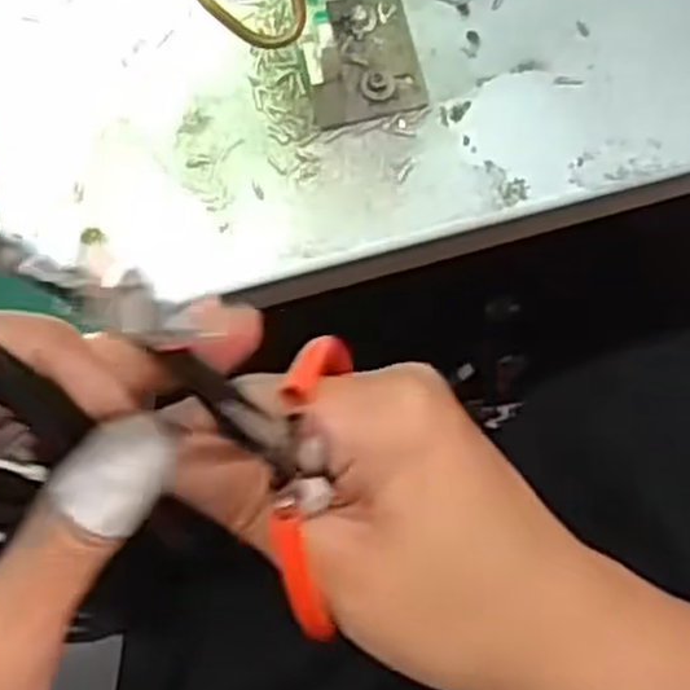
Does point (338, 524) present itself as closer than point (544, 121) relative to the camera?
Yes

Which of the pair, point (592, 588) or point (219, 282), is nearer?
point (592, 588)

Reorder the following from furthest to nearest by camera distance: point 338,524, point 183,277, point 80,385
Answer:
point 183,277, point 338,524, point 80,385

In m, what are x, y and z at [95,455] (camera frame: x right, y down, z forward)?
(-0.052, 0.022, 0.209)

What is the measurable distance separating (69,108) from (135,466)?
0.583ft

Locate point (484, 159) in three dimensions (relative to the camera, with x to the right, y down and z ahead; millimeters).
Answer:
(49, -64, 329)

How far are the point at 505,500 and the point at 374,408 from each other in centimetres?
4.3

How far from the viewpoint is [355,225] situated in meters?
0.326

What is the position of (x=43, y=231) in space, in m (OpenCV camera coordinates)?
(-0.103, -0.039, 0.329)

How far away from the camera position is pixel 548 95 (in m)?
0.334

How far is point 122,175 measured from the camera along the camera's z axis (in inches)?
13.11

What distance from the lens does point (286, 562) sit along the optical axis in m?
0.218

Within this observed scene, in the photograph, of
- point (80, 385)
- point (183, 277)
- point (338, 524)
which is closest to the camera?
point (80, 385)

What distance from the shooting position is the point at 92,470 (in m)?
0.209

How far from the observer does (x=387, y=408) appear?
0.230 m

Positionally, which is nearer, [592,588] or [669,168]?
[592,588]

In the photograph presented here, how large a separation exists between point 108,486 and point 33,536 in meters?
0.018

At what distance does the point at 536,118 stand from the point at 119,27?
0.156m

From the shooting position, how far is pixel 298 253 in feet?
1.069

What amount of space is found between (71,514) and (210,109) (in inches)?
6.87

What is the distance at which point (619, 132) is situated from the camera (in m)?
0.330

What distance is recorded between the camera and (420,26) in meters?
0.340

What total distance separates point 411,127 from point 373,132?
13mm
